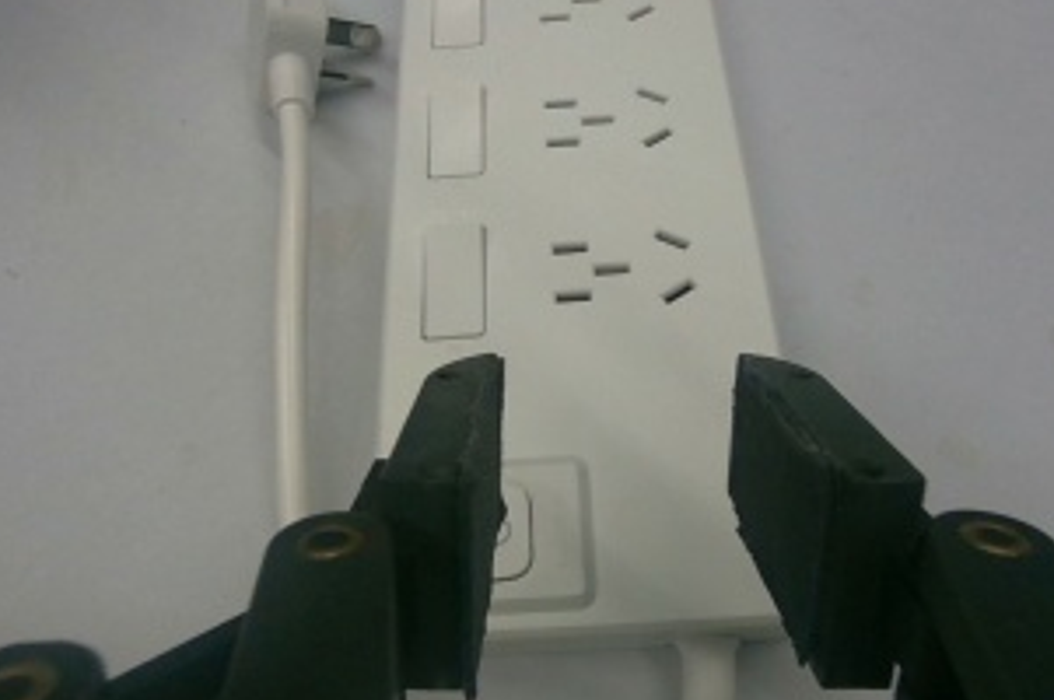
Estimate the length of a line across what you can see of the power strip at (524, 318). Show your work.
Actual size ≈ 8.3 cm
Edge pixels: (385, 320), (770, 316)
Apparent size = √((770 − 385)² + (320 − 316)²) = 385 px
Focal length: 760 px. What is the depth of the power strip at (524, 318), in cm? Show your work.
Depth = focal length × actual size ÷ apparent size = 760 × 8.3 ÷ 385 = 16.4 cm
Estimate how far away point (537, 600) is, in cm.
14.0
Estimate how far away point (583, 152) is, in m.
0.18
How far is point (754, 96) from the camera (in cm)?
22.0
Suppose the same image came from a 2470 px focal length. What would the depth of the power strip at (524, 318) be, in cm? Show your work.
Depth = focal length × actual size ÷ apparent size = 2470 × 8.3 ÷ 385 = 53.2 cm
